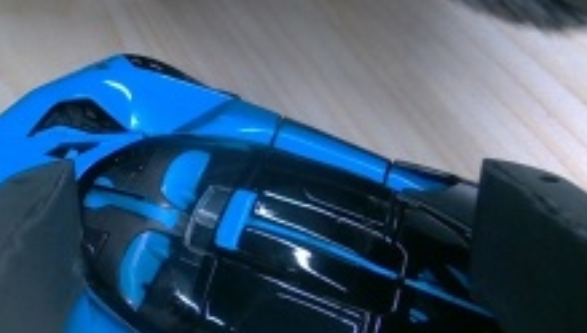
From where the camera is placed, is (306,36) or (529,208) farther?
(306,36)

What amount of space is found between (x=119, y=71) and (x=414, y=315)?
0.078 meters

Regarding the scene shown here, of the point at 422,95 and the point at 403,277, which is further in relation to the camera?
the point at 422,95

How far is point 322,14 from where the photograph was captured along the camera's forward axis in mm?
177

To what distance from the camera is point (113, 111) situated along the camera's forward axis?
0.119 meters

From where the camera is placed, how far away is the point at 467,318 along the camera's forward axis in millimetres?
90

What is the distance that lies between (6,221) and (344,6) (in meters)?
0.134

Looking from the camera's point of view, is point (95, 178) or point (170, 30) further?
point (170, 30)

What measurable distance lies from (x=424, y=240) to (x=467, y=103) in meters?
0.076

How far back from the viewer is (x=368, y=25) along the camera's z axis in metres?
0.178

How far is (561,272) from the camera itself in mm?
76

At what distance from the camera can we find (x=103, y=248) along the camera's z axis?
97 mm

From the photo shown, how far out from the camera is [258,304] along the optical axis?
0.328 feet

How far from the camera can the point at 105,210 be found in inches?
4.03

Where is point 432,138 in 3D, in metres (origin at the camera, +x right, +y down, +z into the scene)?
(0.036, -0.007, 0.160)

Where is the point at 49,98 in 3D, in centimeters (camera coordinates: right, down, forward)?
(-5.3, -1.5, 12.1)

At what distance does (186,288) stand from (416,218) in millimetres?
43

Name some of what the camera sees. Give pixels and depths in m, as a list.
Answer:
- blue toy car [221, 248]: 0.103 m
